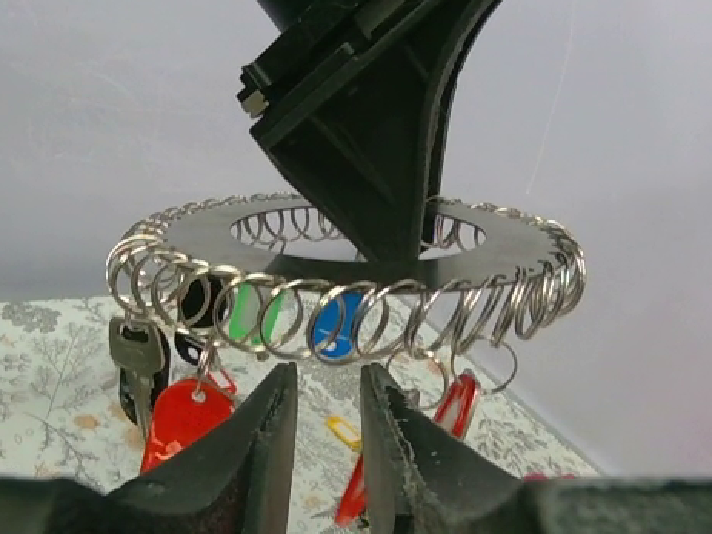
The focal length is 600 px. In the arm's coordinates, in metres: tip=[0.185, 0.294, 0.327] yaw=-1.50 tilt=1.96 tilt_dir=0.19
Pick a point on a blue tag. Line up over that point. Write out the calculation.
Blue tag: at (339, 348)
Spot straight below the gripper: (330, 375)
Offset right in the image: about 0.001 m
Offset up in the image: about 0.007 m
Image right, in the arm's axes = (cos(yaw), sin(yaw)) = (cos(-1.50), sin(-1.50)) = (0.071, -0.997)
Image up, in the arm's axes = (-sin(yaw), cos(yaw)) = (0.997, 0.071)
Move = offset right * image right + offset up * image up = 0.001 * (0.071, -0.997) + 0.007 * (0.997, 0.071) = (0.007, -0.001) m
New position = tip + move = (0.185, 0.294) + (0.007, -0.001) = (0.192, 0.293) m
Length of the move = sqrt(0.007^2 + (-0.001)^2) = 0.007 m
Lined up already (within 0.02 m)? 0.007 < 0.02, so yes
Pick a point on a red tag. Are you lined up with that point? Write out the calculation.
Red tag: at (185, 416)
Spot straight below the gripper: (330, 375)
Offset right in the image: about -0.033 m
Offset up in the image: about 0.008 m, after correcting for the viewing angle (in raw pixels, the point is below the landing spot)
Image right, in the arm's axes = (cos(yaw), sin(yaw)) = (cos(-1.50), sin(-1.50)) = (0.071, -0.997)
Image up, in the arm's axes = (-sin(yaw), cos(yaw)) = (0.997, 0.071)
Move = offset right * image right + offset up * image up = -0.033 * (0.071, -0.997) + 0.008 * (0.997, 0.071) = (0.006, 0.033) m
New position = tip + move = (0.185, 0.294) + (0.006, 0.033) = (0.191, 0.327) m
Length of the move = sqrt(0.006^2 + 0.033^2) = 0.034 m
Lined up (within 0.02 m)? 0.034 >= 0.02, so no
